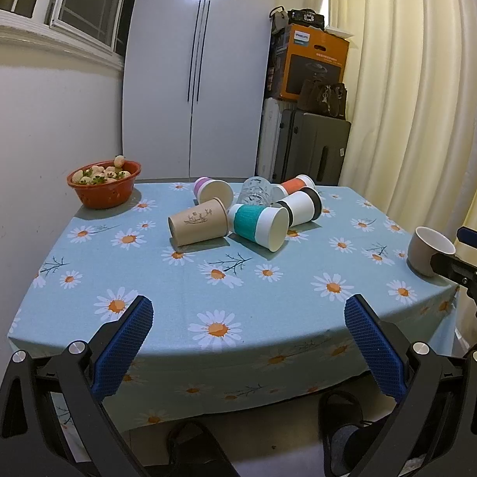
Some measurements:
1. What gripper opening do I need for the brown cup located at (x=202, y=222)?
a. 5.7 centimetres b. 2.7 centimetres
a
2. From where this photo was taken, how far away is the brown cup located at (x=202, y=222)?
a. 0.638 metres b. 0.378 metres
b
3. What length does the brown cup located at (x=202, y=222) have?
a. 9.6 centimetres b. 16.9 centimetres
a
